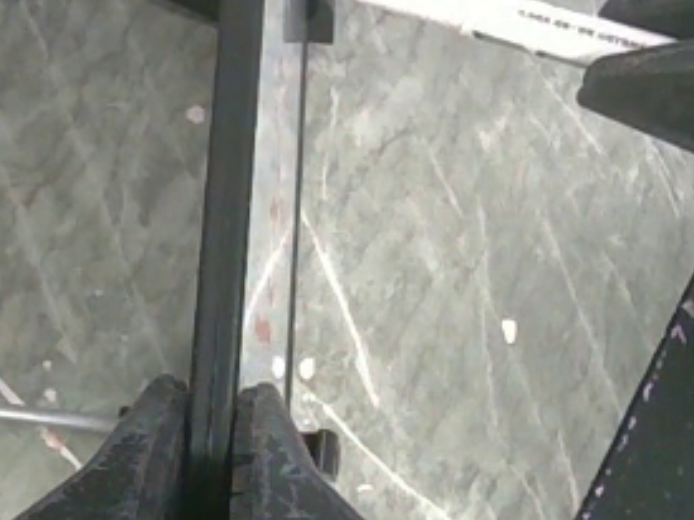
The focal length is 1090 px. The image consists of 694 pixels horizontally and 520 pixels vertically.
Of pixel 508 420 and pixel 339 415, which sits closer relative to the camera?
pixel 339 415

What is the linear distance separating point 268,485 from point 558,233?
1.284 feet

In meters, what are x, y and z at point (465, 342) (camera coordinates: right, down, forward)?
(0.045, 0.032, 0.428)

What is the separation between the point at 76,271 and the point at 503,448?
0.620ft

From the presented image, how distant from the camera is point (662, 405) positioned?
0.498 m

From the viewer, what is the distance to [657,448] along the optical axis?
48.9 cm

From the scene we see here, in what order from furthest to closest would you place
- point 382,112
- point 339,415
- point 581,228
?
point 581,228
point 382,112
point 339,415

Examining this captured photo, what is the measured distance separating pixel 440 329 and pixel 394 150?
0.072m

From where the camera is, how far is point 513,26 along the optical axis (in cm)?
21.1

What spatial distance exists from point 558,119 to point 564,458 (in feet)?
0.500

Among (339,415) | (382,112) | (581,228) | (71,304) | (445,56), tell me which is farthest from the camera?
(581,228)

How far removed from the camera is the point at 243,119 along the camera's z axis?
136mm

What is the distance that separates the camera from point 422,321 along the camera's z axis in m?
0.415

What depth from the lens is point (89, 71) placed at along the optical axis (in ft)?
1.131

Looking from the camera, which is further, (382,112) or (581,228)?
(581,228)

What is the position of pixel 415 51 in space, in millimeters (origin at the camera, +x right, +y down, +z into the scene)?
(27, -85, 449)

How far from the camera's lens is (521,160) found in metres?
0.478

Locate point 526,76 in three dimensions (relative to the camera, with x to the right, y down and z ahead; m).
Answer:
(0.079, -0.081, 0.494)

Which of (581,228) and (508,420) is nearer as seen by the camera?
(508,420)

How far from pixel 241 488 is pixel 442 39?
377mm

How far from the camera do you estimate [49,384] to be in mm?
311

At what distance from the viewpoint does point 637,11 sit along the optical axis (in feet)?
0.717

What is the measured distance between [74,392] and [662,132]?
184 mm
